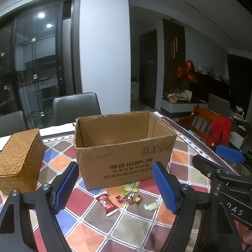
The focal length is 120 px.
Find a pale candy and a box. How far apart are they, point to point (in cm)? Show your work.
Pale candy: at (152, 206), depth ~ 23.9 cm
Box: at (124, 153), depth ~ 24.2 cm
Gap in the image plane ~ 15.2 cm
Depth gap = 24.2 - 23.9 = 0.3 cm
Distance = sqrt(gap in the image plane**2 + depth gap**2) = sqrt(15.2**2 + 0.3**2) = 15.2 cm
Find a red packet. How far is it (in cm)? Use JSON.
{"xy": [106, 202], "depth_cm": 24.8}
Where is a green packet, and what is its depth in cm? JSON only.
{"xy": [129, 188], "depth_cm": 28.5}
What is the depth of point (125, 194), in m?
0.28
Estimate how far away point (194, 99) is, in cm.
242.6
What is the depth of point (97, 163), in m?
0.24
